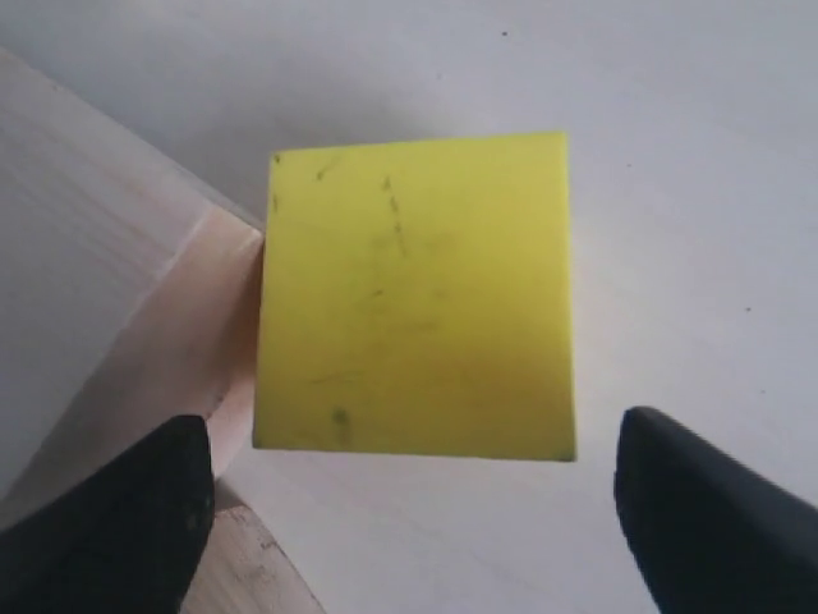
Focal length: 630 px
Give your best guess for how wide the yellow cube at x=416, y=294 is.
2.3 in

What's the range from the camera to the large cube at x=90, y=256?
4.5 in

